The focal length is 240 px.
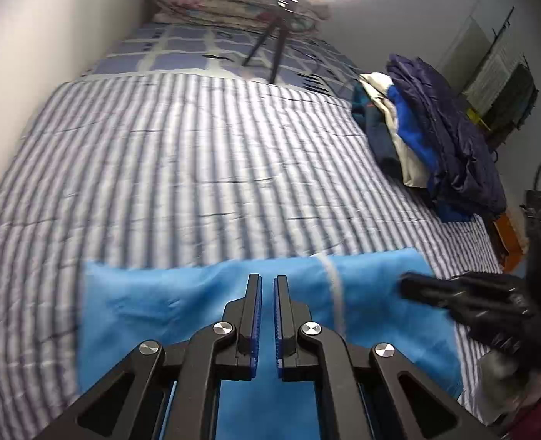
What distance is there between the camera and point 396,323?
0.16 metres

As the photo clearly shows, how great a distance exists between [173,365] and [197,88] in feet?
1.37

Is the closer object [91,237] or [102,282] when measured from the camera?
[102,282]

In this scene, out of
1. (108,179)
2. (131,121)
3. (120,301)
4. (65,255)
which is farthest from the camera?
(131,121)

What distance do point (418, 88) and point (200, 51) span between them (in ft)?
1.79

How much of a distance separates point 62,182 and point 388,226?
0.42 m

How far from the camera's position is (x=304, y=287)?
0.16m

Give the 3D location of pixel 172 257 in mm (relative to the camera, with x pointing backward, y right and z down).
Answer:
(-193, -85, 32)

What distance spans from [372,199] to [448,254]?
181 millimetres

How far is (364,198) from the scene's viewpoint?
0.33 metres

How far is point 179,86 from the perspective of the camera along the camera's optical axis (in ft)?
1.14

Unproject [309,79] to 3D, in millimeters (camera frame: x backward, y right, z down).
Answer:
(-586, 113, -399)

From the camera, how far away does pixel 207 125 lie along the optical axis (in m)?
0.31

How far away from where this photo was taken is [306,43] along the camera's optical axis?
0.93 meters

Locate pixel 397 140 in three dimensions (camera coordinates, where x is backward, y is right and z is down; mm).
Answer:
(-366, 226, -142)

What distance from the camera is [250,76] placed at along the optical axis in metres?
0.47

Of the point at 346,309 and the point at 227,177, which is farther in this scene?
the point at 227,177

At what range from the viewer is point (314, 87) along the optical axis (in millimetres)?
551

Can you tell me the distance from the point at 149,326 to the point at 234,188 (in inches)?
6.77

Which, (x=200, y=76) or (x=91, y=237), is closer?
(x=91, y=237)

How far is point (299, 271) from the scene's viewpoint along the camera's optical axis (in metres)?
0.16

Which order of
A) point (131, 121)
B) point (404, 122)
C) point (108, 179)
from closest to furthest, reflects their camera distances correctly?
point (108, 179), point (131, 121), point (404, 122)

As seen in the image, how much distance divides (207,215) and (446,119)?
407mm
